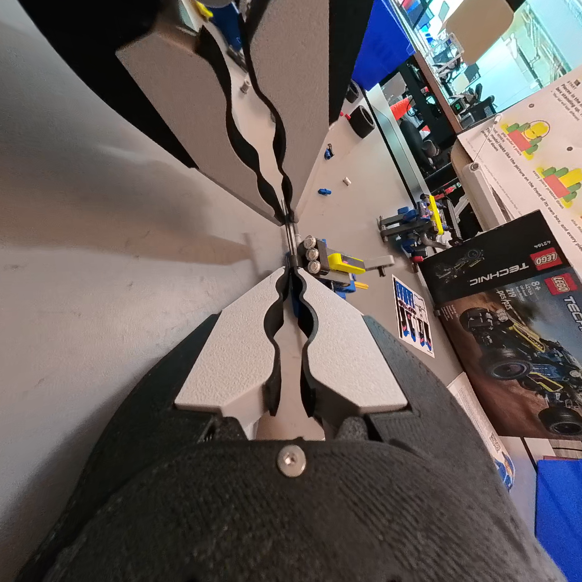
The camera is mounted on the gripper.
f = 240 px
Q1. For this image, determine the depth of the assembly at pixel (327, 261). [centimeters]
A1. 15.4 centimeters.

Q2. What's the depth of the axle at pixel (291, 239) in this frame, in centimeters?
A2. 15.3 centimeters.

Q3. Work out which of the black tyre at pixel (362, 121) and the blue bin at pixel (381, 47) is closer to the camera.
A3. The black tyre.

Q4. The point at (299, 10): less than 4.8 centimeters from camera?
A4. No.

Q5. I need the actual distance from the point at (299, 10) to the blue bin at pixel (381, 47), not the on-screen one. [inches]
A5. 22.2 inches.

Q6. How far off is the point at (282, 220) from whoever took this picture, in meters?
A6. 0.153 meters.

